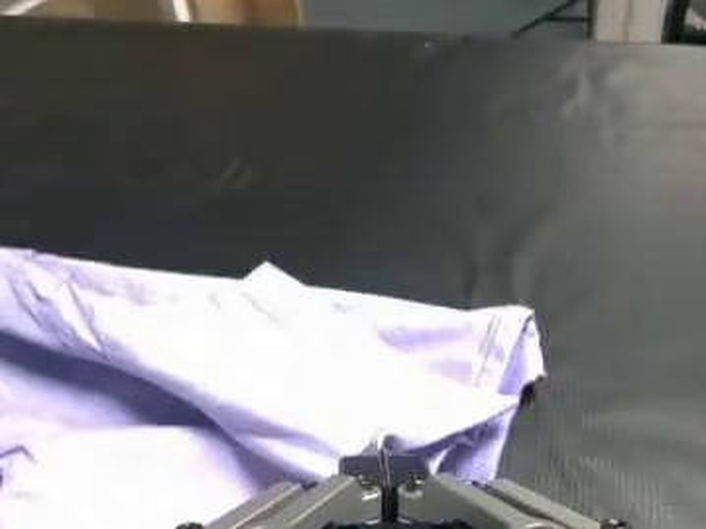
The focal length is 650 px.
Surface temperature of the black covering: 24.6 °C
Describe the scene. A crumpled piece of pale lavender-white fabric lies on a dark, slightly wrinkled surface. A grey gripper reaches in from the bottom of the view, over the edge of the fabric. Parts of a room, including something tan and a grey floor, show along the top.
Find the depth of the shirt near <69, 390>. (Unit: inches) 12.2 inches
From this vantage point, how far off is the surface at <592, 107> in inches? 18.7 inches
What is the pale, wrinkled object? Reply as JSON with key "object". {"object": "cloth"}
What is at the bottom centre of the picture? It is a grey mechanical gripper.
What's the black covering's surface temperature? The black covering's surface temperature is 24.6 °C.
